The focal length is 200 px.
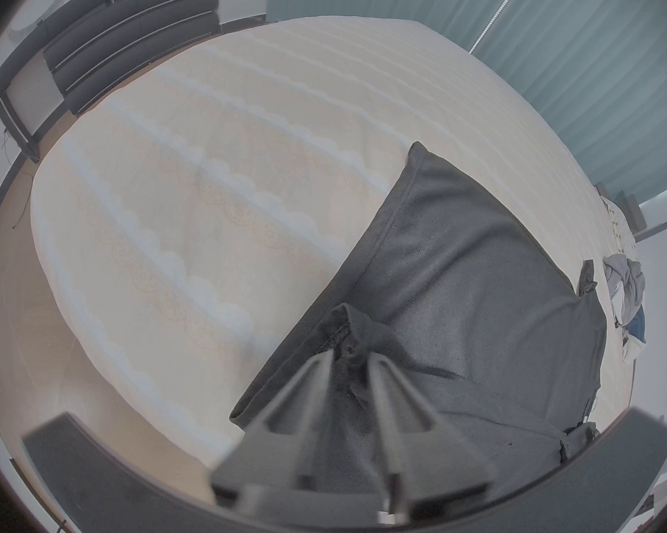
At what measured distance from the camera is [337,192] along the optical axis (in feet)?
0.518

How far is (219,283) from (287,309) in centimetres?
4.8

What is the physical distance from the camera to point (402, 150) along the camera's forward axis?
0.615ft

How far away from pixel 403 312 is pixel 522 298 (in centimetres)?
16.2

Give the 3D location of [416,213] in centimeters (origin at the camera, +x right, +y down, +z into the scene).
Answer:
(7.1, -4.6, 16.5)

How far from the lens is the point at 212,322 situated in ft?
0.384

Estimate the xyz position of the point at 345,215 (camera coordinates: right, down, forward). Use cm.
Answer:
(0.9, -3.9, 15.4)

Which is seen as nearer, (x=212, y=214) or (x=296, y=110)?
(x=212, y=214)

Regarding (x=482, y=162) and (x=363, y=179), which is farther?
(x=482, y=162)

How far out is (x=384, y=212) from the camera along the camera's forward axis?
0.161 meters

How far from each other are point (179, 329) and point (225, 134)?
16.3cm

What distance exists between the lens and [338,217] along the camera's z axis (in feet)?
0.499

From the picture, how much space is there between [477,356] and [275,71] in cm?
39.0

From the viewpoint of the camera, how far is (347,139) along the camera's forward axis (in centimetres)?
17.6

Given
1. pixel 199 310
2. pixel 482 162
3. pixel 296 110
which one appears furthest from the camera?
pixel 482 162

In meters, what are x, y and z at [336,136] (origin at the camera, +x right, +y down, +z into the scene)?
(0.001, -0.125, 0.174)

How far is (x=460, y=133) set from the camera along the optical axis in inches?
8.98

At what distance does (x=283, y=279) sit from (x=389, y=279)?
7.4cm

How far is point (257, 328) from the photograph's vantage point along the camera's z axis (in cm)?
12.2

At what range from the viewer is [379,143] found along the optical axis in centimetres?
18.3

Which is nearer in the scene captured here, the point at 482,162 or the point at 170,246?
the point at 170,246

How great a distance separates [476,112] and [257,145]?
0.407 metres

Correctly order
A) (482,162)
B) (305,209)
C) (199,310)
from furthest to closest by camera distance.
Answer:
(482,162) → (305,209) → (199,310)
